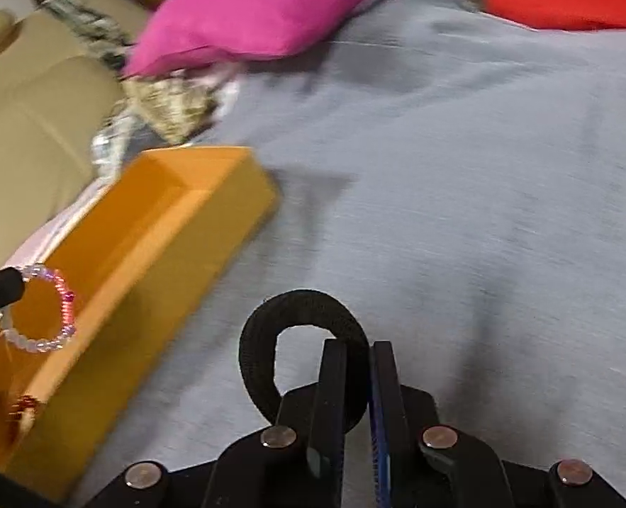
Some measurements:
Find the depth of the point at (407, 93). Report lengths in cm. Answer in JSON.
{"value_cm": 48.9}
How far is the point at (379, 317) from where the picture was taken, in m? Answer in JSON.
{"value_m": 0.279}
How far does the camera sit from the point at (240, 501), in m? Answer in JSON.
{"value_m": 0.063}
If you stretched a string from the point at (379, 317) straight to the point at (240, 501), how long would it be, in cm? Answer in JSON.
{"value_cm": 22.3}
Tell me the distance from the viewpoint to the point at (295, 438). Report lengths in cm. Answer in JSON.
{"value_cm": 8.0}
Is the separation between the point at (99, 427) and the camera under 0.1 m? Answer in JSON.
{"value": false}
